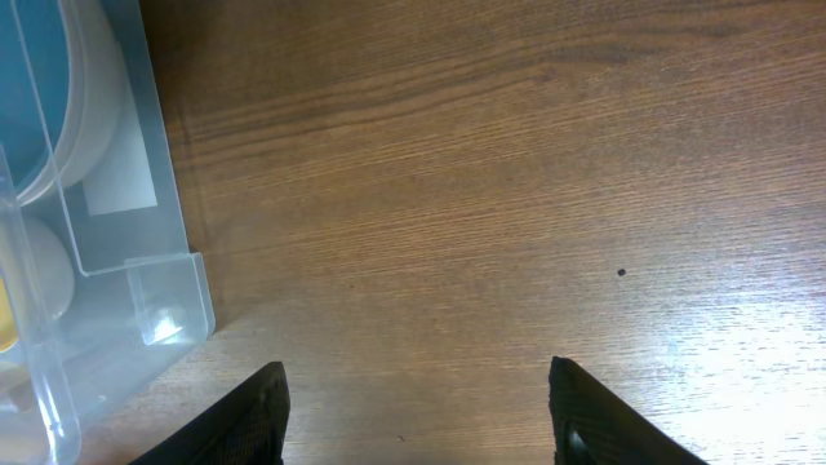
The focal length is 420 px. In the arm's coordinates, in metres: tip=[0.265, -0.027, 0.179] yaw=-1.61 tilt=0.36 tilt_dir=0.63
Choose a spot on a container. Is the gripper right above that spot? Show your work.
Container: at (119, 305)
Going straight down, the gripper lands at: (475, 242)
Offset right in the picture ≈ -0.278 m
Offset up in the picture ≈ -0.060 m
Picture right, in the arm's axes = (cos(yaw), sin(yaw)) = (cos(-1.61), sin(-1.61)) = (-0.039, -0.999)
Picture up, in the arm's axes = (-sin(yaw), cos(yaw)) = (0.999, -0.039)
Move = offset right × picture right + offset up × picture up = -0.278 × (-0.039, -0.999) + (-0.060) × (0.999, -0.039) = (-0.049, 0.280) m
Goal = tip + move = (0.265, -0.027) + (-0.049, 0.280) = (0.216, 0.253) m
Length of the move = √((-0.049)² + 0.280²) = 0.284 m
Lined up (within 0.02 m)? 0.284 ≥ 0.02, so no
